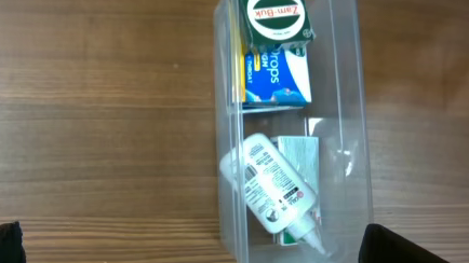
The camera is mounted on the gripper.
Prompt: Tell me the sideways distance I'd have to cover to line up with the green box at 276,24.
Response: 76 millimetres to the right

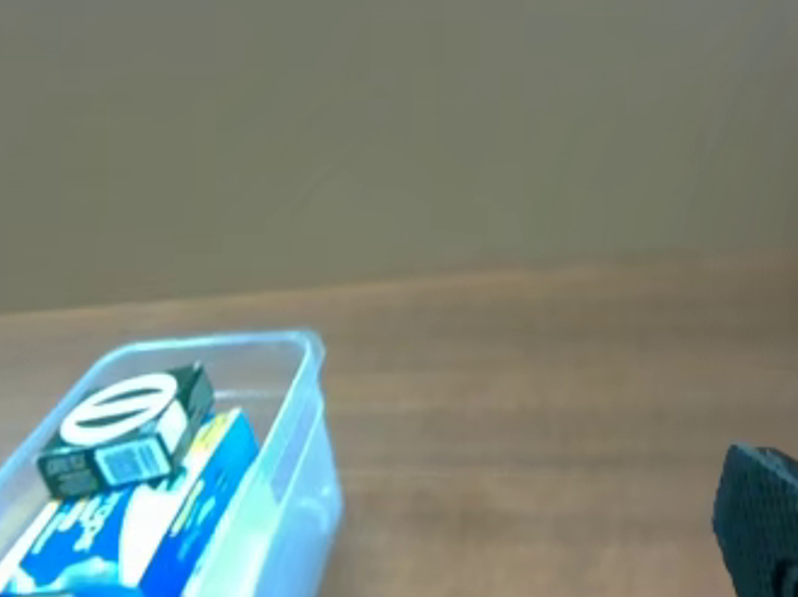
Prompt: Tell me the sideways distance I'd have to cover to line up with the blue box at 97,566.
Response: 106 millimetres to the left

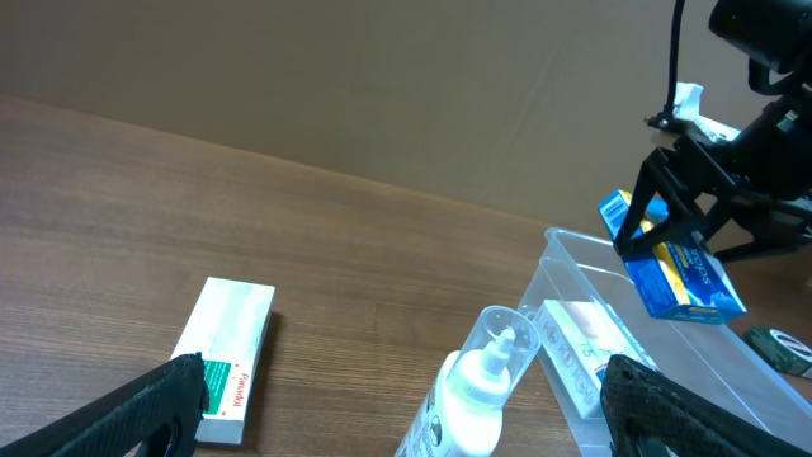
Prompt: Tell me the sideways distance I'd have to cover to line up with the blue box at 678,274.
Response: 213 millimetres to the right

